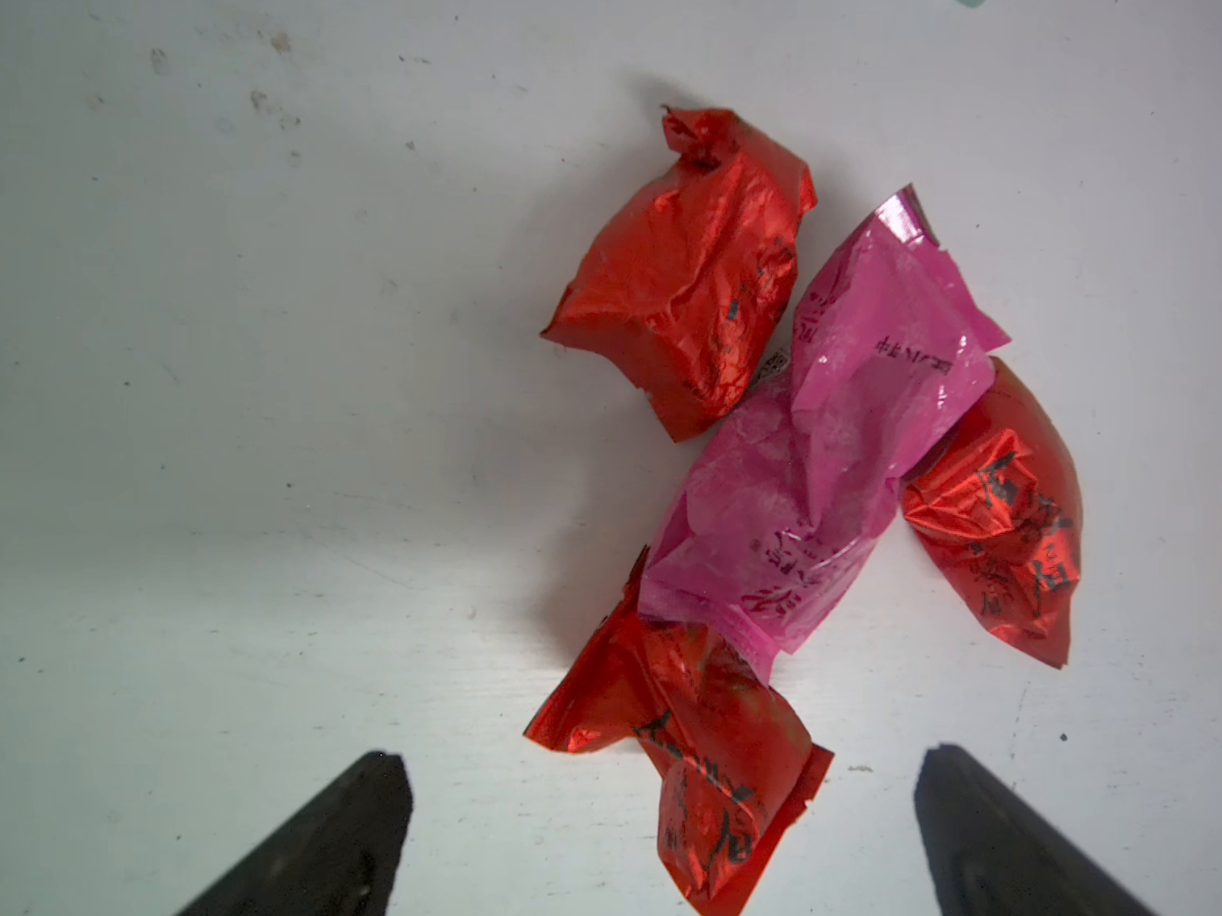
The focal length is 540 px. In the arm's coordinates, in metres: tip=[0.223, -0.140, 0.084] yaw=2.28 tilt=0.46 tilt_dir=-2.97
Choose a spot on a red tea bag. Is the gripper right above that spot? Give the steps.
Red tea bag: pixel (662, 686)
Going straight down, the gripper lands at: (629, 666)
Gap right in the picture ≈ 0.007 m
Gap up in the picture ≈ -0.005 m
Picture right, in the arm's axes = (cos(yaw), sin(yaw)) = (cos(2.28), sin(2.28)) = (-0.651, 0.759)
Picture up, in the arm's axes = (-sin(yaw), cos(yaw)) = (-0.759, -0.651)
Move = gap right × picture right + gap up × picture up = 0.007 × (-0.651, 0.759) + (-0.005) × (-0.759, -0.651) = (-0.001, 0.009) m
Target = tip + move = (0.223, -0.140) + (-0.001, 0.009) = (0.222, -0.131) m
Distance to move = √((-0.001)² + 0.009²) = 0.009 m
Lined up (within 0.02 m)? 0.009 < 0.02, so yes
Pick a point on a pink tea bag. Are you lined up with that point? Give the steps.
Pink tea bag: pixel (781, 515)
Going straight down, the gripper lands at: (629, 666)
Gap right in the picture ≈ 0.037 m
Gap up in the picture ≈ 0.035 m
Picture right, in the arm's axes = (cos(yaw), sin(yaw)) = (cos(2.28), sin(2.28)) = (-0.651, 0.759)
Picture up, in the arm's axes = (-sin(yaw), cos(yaw)) = (-0.759, -0.651)
Move = gap right × picture right + gap up × picture up = 0.037 × (-0.651, 0.759) + 0.035 × (-0.759, -0.651) = (-0.051, 0.005) m
Target = tip + move = (0.223, -0.140) + (-0.051, 0.005) = (0.172, -0.135) m
Distance to move = √((-0.051)² + 0.005²) = 0.051 m
Lined up (within 0.02 m)? 0.051 ≥ 0.02, so no
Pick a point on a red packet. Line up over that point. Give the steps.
Red packet: pixel (990, 505)
Going straight down, the gripper lands at: (629, 666)
Gap right in the picture ≈ 0.114 m
Gap up in the picture ≈ 0.033 m
Picture right, in the arm's axes = (cos(yaw), sin(yaw)) = (cos(2.28), sin(2.28)) = (-0.651, 0.759)
Picture up, in the arm's axes = (-sin(yaw), cos(yaw)) = (-0.759, -0.651)
Move = gap right × picture right + gap up × picture up = 0.114 × (-0.651, 0.759) + 0.033 × (-0.759, -0.651) = (-0.099, 0.065) m
Target = tip + move = (0.223, -0.140) + (-0.099, 0.065) = (0.124, -0.075) m
Distance to move = √((-0.099)² + 0.065²) = 0.118 m
Lined up before moving (within 0.02 m)? 0.118 ≥ 0.02, so no
